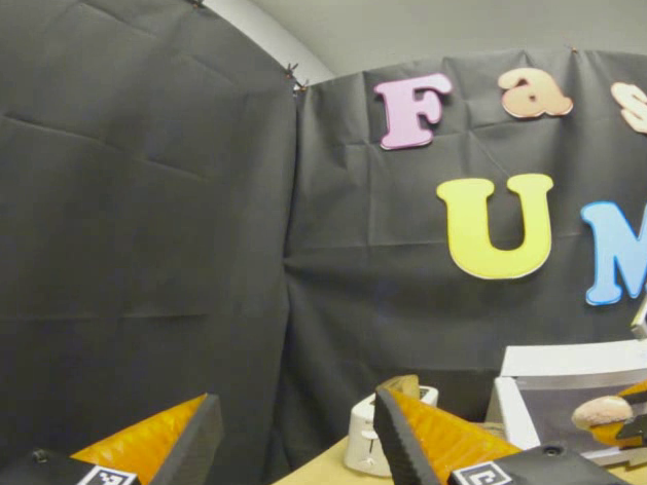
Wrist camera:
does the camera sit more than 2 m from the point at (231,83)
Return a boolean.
False
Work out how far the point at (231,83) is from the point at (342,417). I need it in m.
1.330 m.
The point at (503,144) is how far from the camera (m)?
0.914 m.
